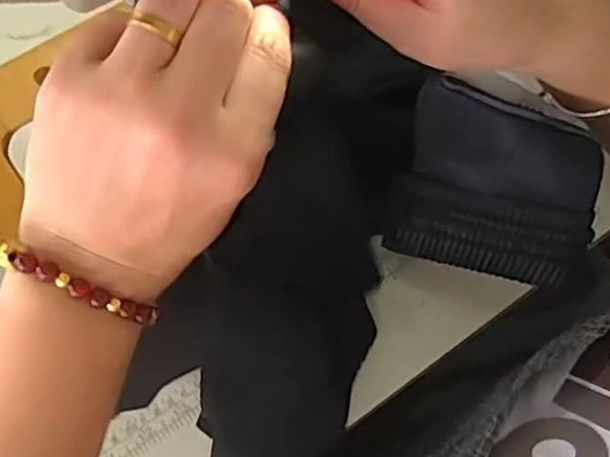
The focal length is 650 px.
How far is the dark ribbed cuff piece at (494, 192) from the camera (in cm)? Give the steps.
Endpoints: (395, 183), (593, 236)
True span ≈ 11.1 cm
Apparent span = √((593 − 395)² + (236 − 183)²) = 205 px
Depth = focal length × true span / apparent span = 650 × 11.1 / 205 = 35.2 cm
